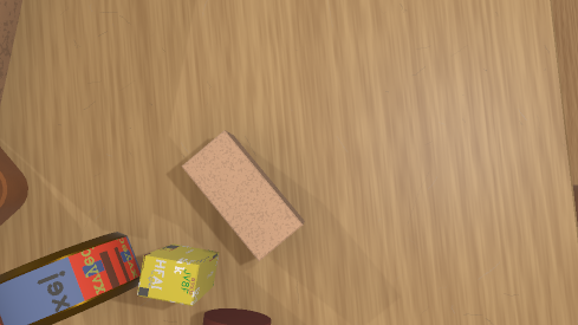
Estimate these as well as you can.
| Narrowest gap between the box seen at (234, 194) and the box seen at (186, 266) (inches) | 0.9 |
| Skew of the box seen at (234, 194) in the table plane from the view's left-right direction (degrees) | 50 |
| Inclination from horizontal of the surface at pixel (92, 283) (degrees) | 45 |
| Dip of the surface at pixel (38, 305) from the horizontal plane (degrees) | 6 |
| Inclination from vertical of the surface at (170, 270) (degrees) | 90 |
